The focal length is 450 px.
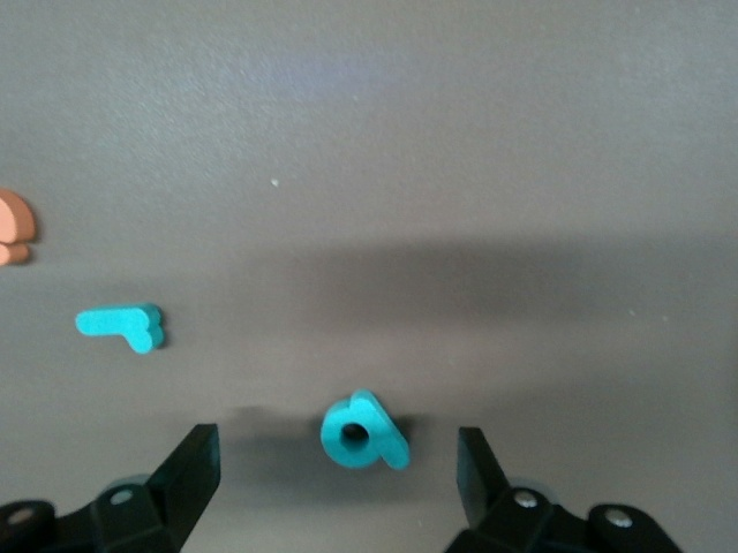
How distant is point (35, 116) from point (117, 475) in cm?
13.3

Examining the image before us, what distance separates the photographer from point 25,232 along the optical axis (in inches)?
5.92

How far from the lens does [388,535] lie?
0.579ft

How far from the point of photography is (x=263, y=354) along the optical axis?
16.3cm

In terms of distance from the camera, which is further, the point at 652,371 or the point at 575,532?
the point at 652,371

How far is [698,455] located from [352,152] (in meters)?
0.174

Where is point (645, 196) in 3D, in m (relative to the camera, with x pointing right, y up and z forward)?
(0.094, 0.028, 0.153)

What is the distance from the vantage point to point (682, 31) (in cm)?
14.3

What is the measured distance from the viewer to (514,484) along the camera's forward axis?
0.566ft

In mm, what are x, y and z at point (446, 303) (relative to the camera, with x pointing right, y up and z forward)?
(27, -9, 159)

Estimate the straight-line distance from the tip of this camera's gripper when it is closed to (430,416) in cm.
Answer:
3.4

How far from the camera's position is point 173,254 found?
0.156m

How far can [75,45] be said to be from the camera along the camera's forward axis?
0.143m

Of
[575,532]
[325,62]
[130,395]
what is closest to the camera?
[575,532]

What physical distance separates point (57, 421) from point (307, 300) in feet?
0.352

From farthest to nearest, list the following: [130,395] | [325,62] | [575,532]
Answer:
1. [130,395]
2. [325,62]
3. [575,532]

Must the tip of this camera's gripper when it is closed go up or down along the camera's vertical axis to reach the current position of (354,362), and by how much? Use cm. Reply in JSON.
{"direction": "up", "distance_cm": 2.9}

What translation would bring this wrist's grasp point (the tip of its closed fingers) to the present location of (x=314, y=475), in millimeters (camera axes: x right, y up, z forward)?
(-11, -17, 8)

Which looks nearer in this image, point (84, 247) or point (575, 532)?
point (575, 532)

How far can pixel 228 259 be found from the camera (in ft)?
0.513

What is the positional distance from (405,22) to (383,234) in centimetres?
6.9

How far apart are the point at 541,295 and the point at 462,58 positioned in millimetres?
85

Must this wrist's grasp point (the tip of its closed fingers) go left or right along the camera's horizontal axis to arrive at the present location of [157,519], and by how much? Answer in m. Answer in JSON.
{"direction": "left", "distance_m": 0.039}

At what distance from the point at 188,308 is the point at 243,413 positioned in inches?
1.74

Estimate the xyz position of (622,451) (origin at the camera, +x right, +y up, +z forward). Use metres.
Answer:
(0.096, -0.067, 0.170)

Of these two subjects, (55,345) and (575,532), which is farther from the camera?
(55,345)

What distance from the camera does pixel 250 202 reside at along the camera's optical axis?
15.3 centimetres
